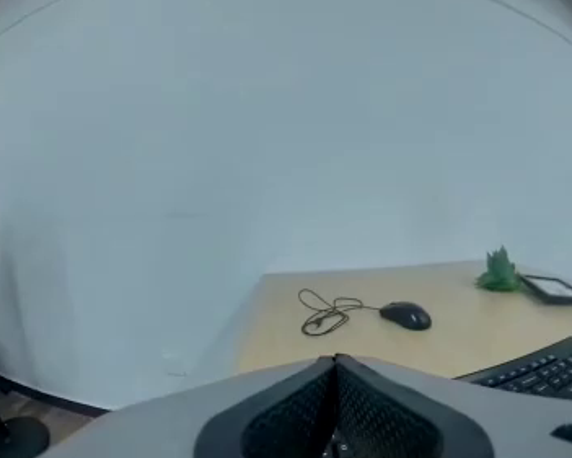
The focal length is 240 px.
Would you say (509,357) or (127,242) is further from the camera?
(127,242)

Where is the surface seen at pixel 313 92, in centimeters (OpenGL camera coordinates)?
(8.4, 46.7, -77.4)

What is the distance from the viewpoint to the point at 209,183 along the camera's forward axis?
31.80 inches

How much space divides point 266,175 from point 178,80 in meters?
0.466

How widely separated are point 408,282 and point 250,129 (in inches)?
27.26

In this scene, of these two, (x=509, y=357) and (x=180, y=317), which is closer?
(x=509, y=357)

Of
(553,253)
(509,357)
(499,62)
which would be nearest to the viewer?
(509,357)

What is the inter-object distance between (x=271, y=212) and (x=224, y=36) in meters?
0.659

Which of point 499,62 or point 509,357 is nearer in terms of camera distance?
point 509,357

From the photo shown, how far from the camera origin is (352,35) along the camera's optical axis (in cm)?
74.8

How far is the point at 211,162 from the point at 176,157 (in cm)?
12.2

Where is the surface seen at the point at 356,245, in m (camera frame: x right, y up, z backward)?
(0.241, -0.057, -0.826)

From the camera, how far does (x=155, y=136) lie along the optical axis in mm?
793

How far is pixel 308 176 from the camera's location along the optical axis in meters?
0.804

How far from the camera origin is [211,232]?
0.822m

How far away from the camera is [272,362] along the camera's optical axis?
0.339 metres

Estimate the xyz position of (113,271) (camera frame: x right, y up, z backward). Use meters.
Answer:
(-0.645, -0.152, -0.837)

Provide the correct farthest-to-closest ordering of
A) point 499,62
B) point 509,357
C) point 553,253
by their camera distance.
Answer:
point 553,253 → point 499,62 → point 509,357

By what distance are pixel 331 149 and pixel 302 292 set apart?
0.478m

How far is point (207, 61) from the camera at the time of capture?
0.765m

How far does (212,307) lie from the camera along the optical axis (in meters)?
0.842

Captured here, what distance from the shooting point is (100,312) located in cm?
85.0

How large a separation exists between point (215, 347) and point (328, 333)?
2.011ft
